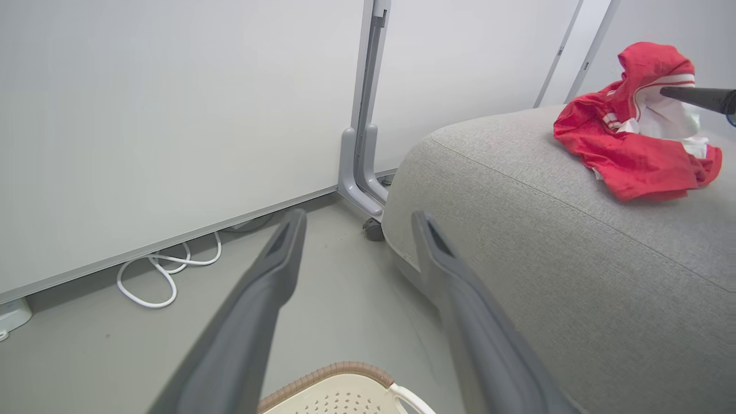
Q1. From the camera's point of view, is the grey post at pixel (362, 143) or the pale wall panel at pixel (172, 115) farther away?
A1. the grey post

Q2. What's the camera's distance to point (358, 141)? Roughly is fine.
A2. ~76 cm

Q3. How far does point (250, 131) lie from the point of view of this shot? Roughly is fine.
A3. ~54 cm

Q4. Can you tell me whether point (59, 200) or point (201, 255) is closer to the camera?
A4. point (59, 200)

Q5. what depth is point (203, 194) at
Roughly is fine.
A5. ~54 cm

Q6. How far are the pale wall panel at pixel (172, 115) and the grey post at pixel (362, 143) from each other? Roughly is fine.
A6. ~44 cm

